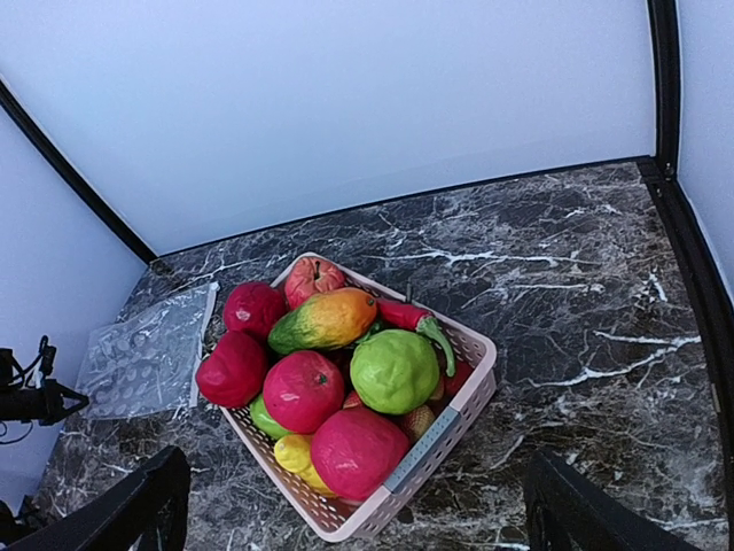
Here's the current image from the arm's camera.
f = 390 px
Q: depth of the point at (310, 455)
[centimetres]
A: 29.2cm from the camera.
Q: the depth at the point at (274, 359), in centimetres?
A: Roughly 40.5cm from the viewpoint.
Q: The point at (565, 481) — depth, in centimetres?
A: Estimated at 7.2cm.
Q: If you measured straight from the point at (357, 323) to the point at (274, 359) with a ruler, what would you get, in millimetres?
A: ~113mm
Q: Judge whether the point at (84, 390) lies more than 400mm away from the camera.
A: Yes
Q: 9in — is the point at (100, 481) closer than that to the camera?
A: No
